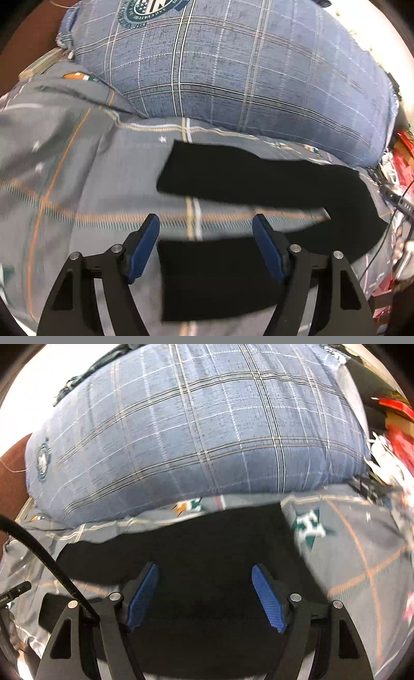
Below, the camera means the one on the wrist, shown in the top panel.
Prompt: Estimate how far the large blue plaid pillow at pixel (x=232, y=77) lies from the black pants at pixel (x=259, y=181) in the physical scene. Answer in cm. Roughly is fine.
Response: 22

Prompt: Can you tell how much farther the camera is from the black pants at pixel (x=259, y=181) than from point (x=218, y=294)? Answer in cm. Roughly is fine.
Response: 12

Prompt: Which is farther away in this picture, point (x=190, y=91) or the grey patterned bed sheet at pixel (x=77, y=181)?
Response: point (x=190, y=91)

Prompt: What's the range from the camera to the large blue plaid pillow at pixel (x=232, y=77)? Answer in cm. Roughly is fine.
Response: 29

